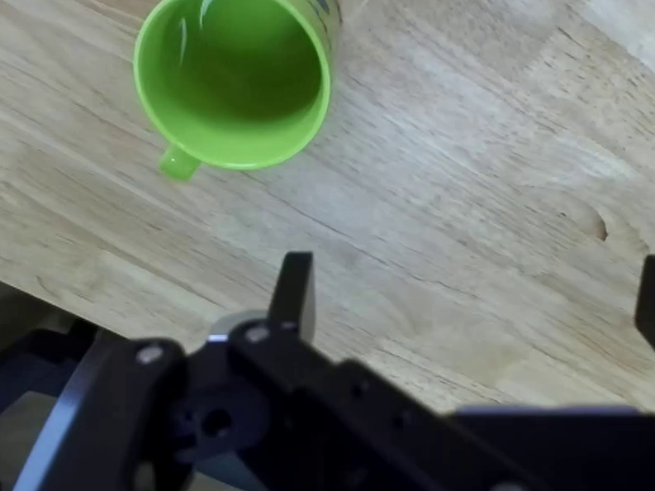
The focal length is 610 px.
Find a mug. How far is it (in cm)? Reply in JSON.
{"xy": [236, 67], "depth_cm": 34.8}
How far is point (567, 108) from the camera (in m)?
0.367
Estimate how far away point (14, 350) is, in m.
1.208
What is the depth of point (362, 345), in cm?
47.2
